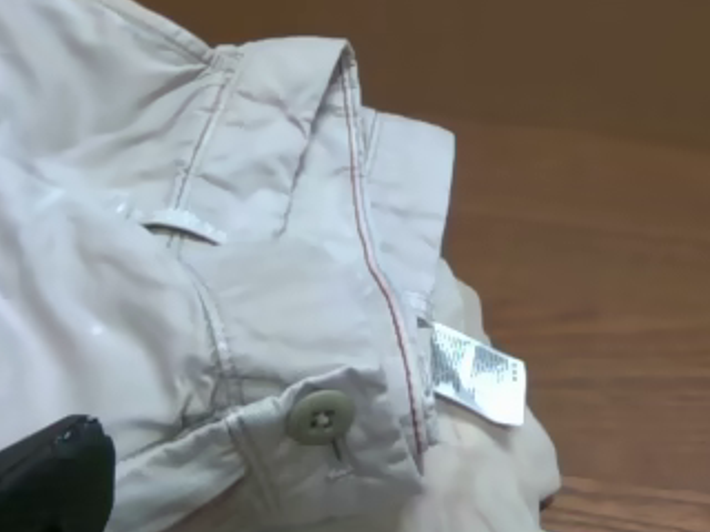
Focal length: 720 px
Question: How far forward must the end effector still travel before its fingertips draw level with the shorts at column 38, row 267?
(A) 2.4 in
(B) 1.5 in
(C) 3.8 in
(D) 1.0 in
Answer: (C)

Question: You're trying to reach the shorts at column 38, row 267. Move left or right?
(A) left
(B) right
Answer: (A)

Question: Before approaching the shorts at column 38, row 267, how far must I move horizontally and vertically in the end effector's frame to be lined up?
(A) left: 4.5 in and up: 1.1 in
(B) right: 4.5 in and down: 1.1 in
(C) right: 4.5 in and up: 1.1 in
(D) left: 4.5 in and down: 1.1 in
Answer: (D)

